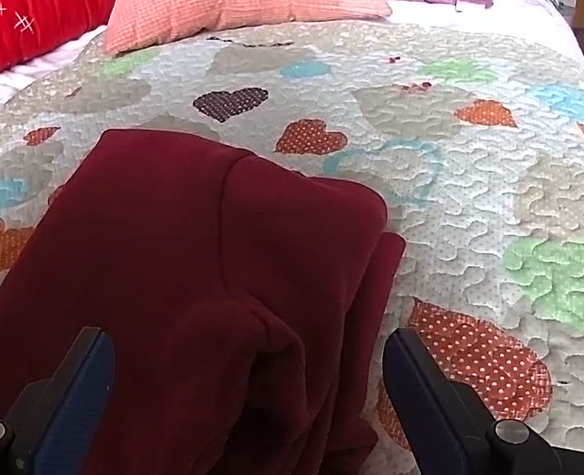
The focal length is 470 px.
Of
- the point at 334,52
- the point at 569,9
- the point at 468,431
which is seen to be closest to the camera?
the point at 468,431

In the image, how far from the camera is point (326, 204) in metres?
0.240

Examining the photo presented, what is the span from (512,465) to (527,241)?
267 millimetres

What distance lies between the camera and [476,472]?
0.070 m

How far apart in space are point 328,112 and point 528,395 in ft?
1.043

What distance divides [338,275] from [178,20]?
1.717 feet

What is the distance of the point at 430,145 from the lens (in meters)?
0.391

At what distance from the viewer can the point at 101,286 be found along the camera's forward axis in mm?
211

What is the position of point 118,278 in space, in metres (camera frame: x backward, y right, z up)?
(-0.213, -0.081, -0.020)

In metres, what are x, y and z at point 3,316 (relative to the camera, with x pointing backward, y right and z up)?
(-0.202, -0.141, -0.041)

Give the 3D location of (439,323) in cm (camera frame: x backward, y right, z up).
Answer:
(-25.6, 8.3, -4.9)

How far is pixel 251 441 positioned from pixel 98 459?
0.184ft

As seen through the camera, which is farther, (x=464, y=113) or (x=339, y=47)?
(x=339, y=47)

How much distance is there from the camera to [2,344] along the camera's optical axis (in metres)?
0.192

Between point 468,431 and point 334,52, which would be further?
point 334,52

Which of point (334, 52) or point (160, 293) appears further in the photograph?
point (334, 52)

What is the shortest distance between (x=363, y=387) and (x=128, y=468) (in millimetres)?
113

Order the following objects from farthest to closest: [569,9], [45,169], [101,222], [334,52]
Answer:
[569,9]
[334,52]
[45,169]
[101,222]

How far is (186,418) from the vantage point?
0.475ft

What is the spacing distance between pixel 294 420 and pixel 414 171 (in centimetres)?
25.3

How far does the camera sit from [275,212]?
9.32 inches

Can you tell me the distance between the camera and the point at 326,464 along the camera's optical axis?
0.194m

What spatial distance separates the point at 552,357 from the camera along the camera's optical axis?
0.758 feet
